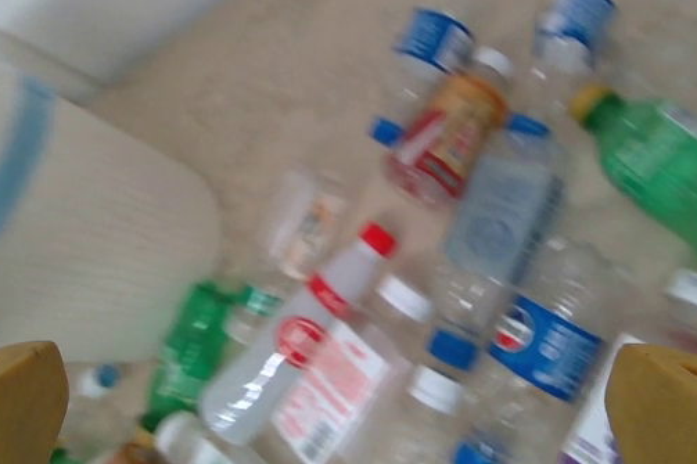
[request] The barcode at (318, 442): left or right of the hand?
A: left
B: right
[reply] A
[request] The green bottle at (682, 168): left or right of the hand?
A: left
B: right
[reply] B
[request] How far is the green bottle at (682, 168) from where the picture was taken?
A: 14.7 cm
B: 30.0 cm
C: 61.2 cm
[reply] B
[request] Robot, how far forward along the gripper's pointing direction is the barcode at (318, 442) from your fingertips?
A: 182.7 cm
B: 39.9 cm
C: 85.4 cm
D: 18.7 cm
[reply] D
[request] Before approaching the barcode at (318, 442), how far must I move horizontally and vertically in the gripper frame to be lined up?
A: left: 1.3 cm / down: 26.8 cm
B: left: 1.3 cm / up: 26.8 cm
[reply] A
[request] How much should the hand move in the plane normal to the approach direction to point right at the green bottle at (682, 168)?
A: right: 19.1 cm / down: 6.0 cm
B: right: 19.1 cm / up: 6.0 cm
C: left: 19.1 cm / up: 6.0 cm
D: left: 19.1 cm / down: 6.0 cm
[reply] A
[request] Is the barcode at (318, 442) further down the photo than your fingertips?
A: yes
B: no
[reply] A
